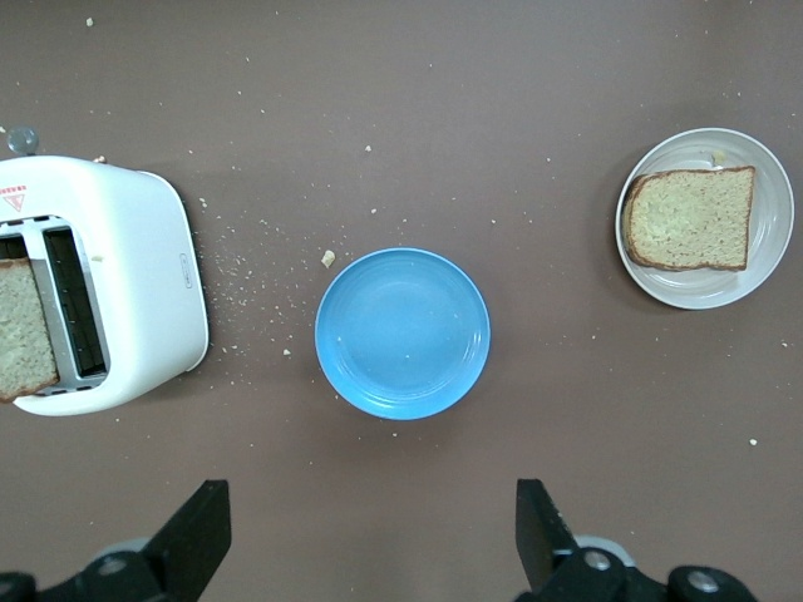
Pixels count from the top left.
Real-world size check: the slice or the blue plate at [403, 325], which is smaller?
the slice

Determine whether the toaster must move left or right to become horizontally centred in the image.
right

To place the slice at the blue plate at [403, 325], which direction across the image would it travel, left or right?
left

